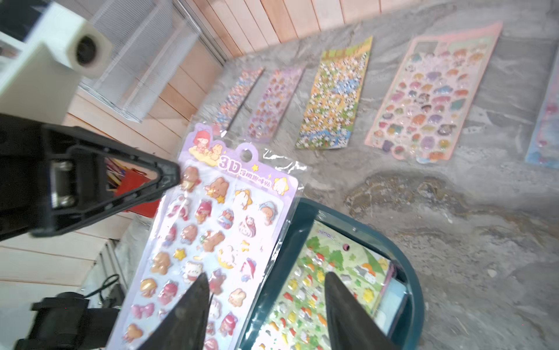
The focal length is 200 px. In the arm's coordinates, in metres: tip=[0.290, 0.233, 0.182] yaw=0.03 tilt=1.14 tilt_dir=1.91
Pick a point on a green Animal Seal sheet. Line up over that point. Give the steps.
Green Animal Seal sheet: pixel (295, 326)
Where the gripper would land: (356, 300)
Error right in the picture ≈ -0.070 m
Error up in the picture ≈ -0.024 m
Picture right, in the arm's axes = (cos(yaw), sin(yaw)) = (cos(0.03), sin(0.03)) = (1.000, 0.030)
Picture up, in the arm's axes = (-sin(yaw), cos(yaw)) = (-0.030, 1.000)
Move = error right * picture right + error up * picture up = -0.070 * (1.000, 0.030) + (-0.024) * (-0.030, 1.000) = (-0.069, -0.026) m
Target = tip + move = (0.290, 0.233) + (-0.069, -0.026) = (0.221, 0.207) m
Distance to move = sqrt((-0.069)^2 + (-0.026)^2) = 0.074 m
Lined up already (within 0.02 m)? 0.074 >= 0.02, so no
